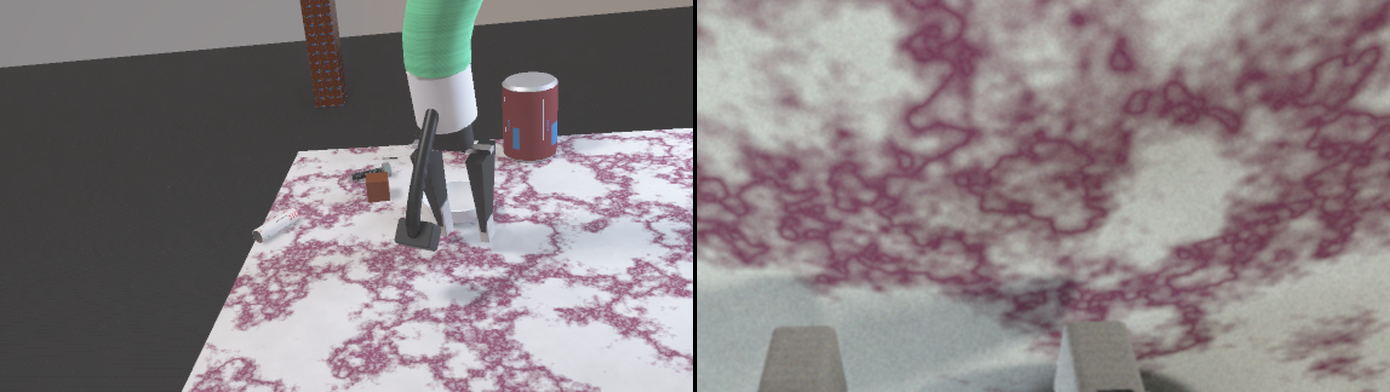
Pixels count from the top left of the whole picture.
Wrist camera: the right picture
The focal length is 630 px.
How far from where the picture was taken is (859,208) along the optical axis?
0.10 metres

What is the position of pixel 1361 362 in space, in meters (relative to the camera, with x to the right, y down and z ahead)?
(0.073, 0.039, 0.156)

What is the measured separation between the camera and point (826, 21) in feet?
0.25

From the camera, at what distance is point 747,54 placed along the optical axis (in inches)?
3.11

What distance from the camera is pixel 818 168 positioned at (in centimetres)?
9.5

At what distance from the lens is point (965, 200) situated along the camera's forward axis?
0.339ft

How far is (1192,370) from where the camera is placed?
0.15 metres

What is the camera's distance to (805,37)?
3.07 inches

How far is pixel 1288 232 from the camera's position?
11.6 centimetres

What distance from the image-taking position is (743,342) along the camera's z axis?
5.19 inches
